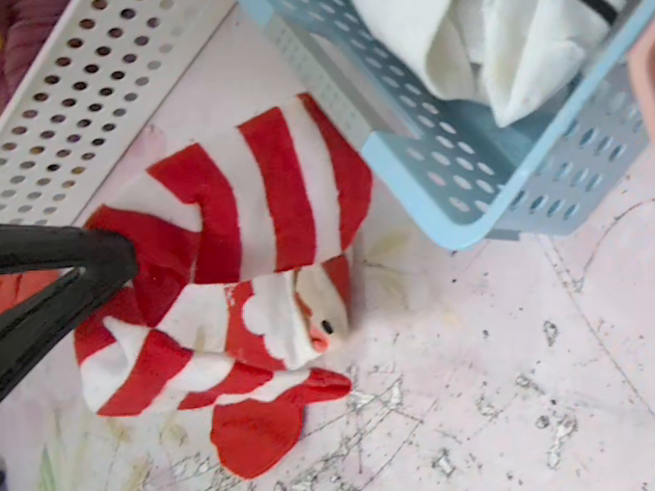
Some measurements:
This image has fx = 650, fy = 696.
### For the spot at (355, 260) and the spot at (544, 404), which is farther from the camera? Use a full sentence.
Of the spot at (355, 260) and the spot at (544, 404), the one sitting further away is the spot at (355, 260).

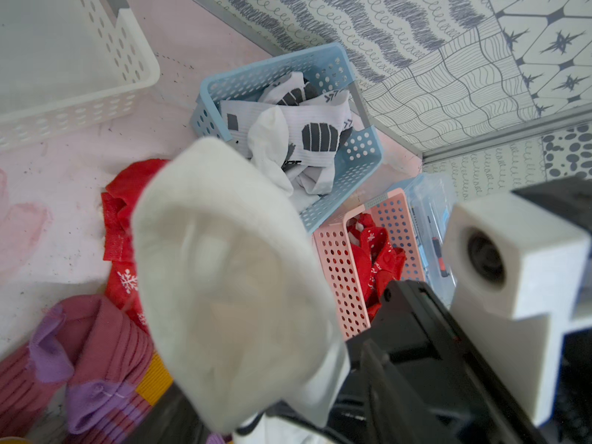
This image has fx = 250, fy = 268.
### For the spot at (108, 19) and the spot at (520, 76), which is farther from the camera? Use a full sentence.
Of the spot at (108, 19) and the spot at (520, 76), the one sitting further away is the spot at (520, 76).

